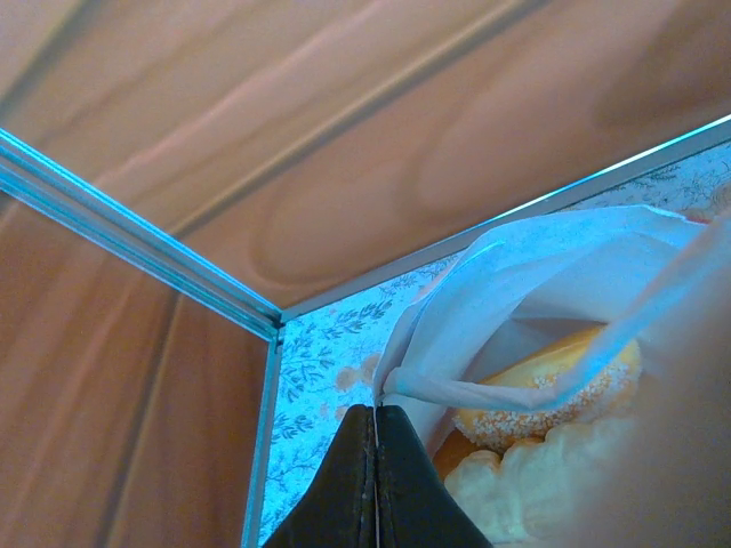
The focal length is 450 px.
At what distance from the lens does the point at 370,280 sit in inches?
22.41

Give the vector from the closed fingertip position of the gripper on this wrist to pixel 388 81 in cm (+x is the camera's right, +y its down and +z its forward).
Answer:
(1.9, -20.5, 30.3)

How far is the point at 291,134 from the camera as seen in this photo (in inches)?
17.33

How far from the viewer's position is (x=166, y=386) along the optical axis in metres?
0.515

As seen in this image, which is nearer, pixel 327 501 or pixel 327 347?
pixel 327 501

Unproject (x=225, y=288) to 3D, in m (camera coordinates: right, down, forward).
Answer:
(-0.194, 0.021, 0.615)

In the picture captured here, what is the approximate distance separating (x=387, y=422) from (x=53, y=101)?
477mm

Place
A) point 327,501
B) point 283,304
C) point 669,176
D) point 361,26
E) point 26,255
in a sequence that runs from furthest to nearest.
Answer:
point 283,304
point 26,255
point 669,176
point 361,26
point 327,501

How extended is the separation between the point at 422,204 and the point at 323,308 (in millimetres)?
189

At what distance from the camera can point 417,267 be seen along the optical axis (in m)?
0.530

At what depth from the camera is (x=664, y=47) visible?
371 millimetres

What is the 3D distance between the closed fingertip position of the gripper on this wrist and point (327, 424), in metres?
0.410

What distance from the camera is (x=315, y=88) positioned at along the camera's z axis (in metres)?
0.403

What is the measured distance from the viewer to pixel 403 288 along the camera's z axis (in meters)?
0.520

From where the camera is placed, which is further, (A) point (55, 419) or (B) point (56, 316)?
(B) point (56, 316)

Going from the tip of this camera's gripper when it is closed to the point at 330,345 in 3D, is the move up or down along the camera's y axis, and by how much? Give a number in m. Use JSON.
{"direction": "down", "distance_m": 0.055}

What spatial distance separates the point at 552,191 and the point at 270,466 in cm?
43.8

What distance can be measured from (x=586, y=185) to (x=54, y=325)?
55.2cm

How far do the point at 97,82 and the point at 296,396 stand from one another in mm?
380

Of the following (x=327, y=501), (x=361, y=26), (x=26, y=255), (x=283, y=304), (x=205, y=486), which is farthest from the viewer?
(x=283, y=304)

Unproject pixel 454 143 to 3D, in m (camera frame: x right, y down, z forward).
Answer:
(0.088, -0.130, 0.447)

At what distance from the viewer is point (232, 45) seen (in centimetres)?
37.3

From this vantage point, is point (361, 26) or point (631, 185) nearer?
point (361, 26)

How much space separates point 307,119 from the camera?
42.8 cm

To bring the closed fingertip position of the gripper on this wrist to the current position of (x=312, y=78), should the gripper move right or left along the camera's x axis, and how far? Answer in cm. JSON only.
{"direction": "left", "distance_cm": 5.0}

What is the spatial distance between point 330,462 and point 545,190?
480 mm

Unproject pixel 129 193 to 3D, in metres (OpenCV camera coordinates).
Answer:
(-0.265, -0.089, 0.496)
